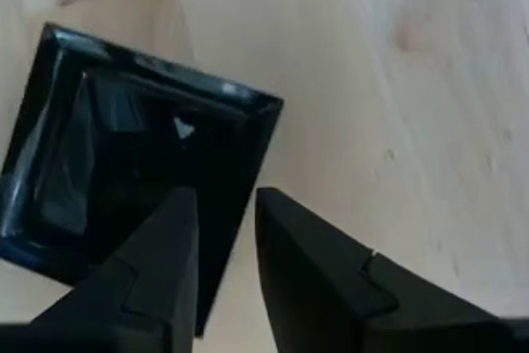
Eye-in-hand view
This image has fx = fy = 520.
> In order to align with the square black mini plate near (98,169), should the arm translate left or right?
Left
